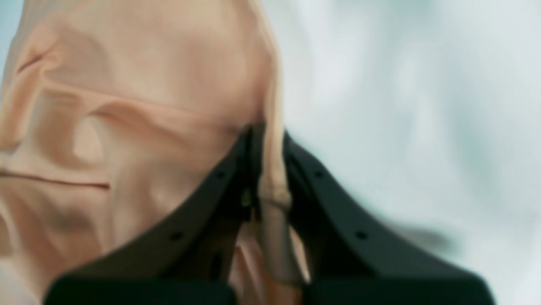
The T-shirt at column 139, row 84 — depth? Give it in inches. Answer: 5.1 in
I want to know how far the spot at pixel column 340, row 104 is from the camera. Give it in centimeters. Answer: 10.9 cm
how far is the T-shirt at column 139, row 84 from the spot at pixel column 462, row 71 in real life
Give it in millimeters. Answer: 157 mm
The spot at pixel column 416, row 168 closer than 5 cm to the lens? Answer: no
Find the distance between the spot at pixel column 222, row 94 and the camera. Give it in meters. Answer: 0.123 m
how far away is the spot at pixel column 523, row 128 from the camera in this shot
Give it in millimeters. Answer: 87 mm
